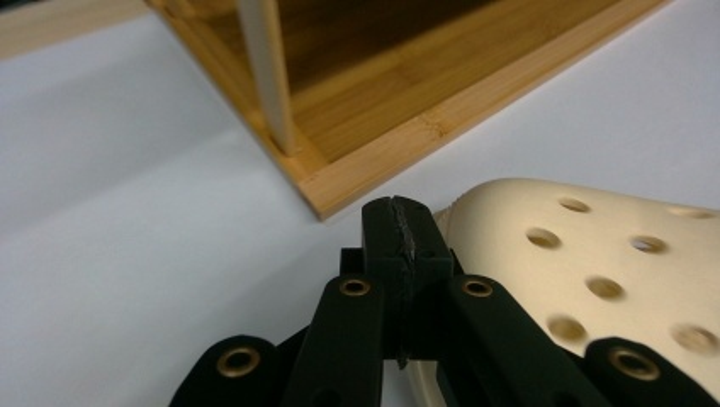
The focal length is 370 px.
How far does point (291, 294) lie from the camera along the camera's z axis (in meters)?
0.159

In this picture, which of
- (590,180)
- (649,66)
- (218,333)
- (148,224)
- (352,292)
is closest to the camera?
(352,292)

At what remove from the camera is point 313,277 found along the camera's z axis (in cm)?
16.3

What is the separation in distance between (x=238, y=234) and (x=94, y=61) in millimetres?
154

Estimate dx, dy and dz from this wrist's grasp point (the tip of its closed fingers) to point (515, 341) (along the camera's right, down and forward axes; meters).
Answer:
(0.015, 0.014, -0.056)

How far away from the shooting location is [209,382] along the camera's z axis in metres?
0.053

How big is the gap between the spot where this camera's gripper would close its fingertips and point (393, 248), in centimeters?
3.2

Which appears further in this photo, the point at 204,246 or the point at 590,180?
the point at 590,180

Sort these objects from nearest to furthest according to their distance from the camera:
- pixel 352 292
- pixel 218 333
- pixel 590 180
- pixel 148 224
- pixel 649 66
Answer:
1. pixel 352 292
2. pixel 218 333
3. pixel 148 224
4. pixel 590 180
5. pixel 649 66

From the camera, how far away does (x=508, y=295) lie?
0.070 metres

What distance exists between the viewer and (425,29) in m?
0.247

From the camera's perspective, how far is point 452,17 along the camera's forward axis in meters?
0.255

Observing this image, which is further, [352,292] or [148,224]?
[148,224]

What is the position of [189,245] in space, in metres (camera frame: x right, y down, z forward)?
(-0.078, 0.019, 0.167)

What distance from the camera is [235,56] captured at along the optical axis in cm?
22.0

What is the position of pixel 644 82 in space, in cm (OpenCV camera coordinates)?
(18.7, -8.0, 24.0)

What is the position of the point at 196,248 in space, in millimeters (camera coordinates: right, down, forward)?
(-75, 20, 167)

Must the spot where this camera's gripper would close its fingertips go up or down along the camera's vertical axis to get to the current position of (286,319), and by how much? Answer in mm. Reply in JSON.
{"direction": "down", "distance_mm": 41}

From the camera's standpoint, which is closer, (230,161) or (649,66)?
(230,161)

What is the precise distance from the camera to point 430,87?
219mm

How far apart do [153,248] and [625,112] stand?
27.4cm

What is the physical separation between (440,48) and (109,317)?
9.11 inches

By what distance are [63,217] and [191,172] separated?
6.0 centimetres

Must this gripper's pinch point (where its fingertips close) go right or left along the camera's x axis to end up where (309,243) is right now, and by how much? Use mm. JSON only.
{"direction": "left", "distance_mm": 33}

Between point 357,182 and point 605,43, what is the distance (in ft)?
0.704

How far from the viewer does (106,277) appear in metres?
0.159

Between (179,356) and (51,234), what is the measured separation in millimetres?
86
